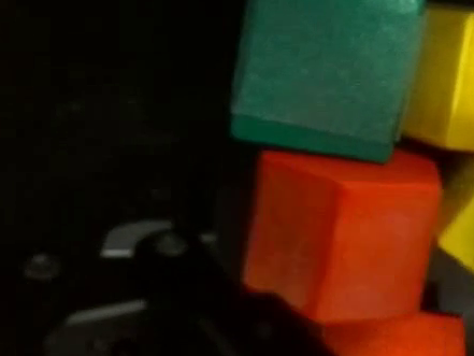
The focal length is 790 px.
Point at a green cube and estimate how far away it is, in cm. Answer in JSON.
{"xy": [334, 28], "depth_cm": 15.2}
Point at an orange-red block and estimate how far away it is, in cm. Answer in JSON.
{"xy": [344, 213], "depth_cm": 14.7}
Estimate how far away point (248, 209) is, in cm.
17.3
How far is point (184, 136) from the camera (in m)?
0.167
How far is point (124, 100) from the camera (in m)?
0.159
